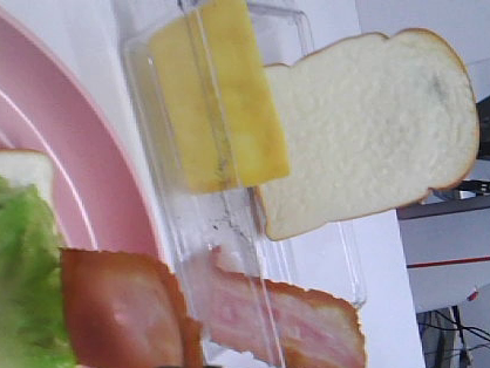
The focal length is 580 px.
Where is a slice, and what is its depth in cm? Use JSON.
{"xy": [378, 110], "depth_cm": 33.9}
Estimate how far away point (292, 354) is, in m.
0.277
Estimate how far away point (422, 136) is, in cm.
33.8
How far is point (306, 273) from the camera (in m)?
0.419
